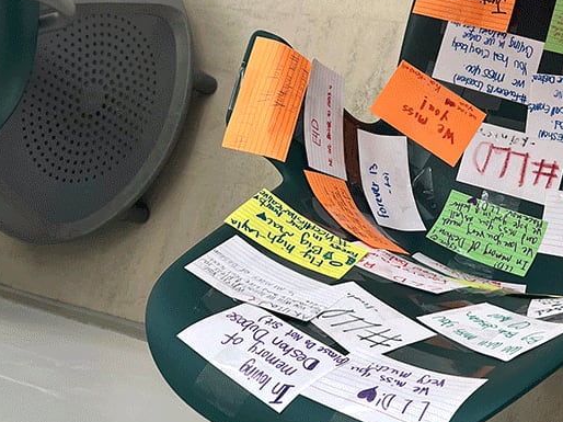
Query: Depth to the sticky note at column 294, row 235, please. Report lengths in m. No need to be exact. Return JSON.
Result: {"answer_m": 1.31}
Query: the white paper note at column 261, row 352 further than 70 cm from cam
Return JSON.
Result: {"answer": true}
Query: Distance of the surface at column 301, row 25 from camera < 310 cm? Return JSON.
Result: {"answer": true}
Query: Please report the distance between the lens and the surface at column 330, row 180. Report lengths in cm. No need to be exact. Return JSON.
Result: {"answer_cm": 137}
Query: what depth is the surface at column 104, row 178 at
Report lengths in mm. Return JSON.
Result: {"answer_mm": 1941}
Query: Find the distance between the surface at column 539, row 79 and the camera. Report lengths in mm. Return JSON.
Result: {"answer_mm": 1394}
